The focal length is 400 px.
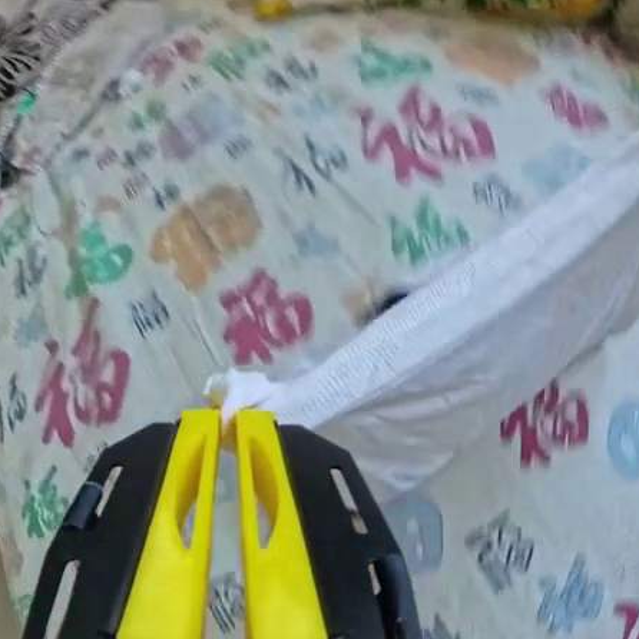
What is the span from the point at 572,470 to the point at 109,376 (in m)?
0.605

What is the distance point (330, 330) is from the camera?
1.631 feet

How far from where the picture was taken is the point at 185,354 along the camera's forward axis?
517 mm

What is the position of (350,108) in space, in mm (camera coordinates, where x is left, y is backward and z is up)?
(-65, -662, 362)

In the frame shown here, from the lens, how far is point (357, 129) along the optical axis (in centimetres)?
63.5

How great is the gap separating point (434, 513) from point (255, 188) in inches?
20.21

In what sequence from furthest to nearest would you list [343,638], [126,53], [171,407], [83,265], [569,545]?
1. [126,53]
2. [83,265]
3. [171,407]
4. [569,545]
5. [343,638]

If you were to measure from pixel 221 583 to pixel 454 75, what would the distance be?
87.5 cm

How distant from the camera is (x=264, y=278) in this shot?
544 millimetres

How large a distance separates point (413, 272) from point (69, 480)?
54.7 centimetres

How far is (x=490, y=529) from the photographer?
373 mm

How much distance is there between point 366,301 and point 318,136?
1.023 ft

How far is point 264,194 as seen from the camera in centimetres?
61.0

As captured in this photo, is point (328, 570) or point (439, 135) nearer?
point (328, 570)

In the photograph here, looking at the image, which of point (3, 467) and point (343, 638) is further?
point (3, 467)

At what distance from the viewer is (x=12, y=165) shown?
2.708 feet

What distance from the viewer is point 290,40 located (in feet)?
2.624

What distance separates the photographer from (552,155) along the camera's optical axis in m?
0.566

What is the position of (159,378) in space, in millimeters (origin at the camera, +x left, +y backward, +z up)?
(213, -506, -76)

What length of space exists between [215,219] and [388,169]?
0.883 feet

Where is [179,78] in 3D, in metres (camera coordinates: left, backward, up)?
(0.288, -0.829, 0.576)

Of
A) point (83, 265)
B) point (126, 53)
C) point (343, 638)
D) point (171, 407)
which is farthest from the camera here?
point (126, 53)

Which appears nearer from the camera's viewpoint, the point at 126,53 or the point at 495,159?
the point at 495,159
